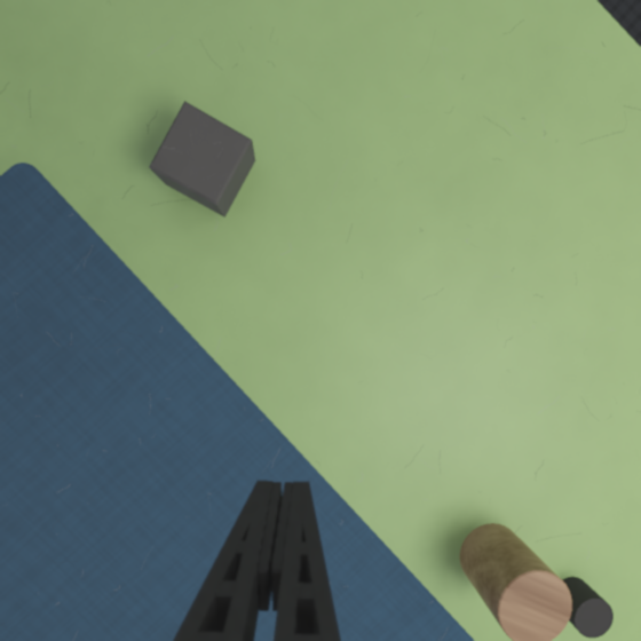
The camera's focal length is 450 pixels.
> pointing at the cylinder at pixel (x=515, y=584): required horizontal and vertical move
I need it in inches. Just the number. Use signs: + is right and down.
(4.2, 4.7)
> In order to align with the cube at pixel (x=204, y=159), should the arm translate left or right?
left
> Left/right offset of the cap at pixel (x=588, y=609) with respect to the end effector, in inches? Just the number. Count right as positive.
6.5
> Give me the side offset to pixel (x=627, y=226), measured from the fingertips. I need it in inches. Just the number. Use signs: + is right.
7.7
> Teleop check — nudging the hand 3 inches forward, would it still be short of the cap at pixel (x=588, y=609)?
yes
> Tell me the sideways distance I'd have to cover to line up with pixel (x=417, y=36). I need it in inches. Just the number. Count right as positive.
2.4
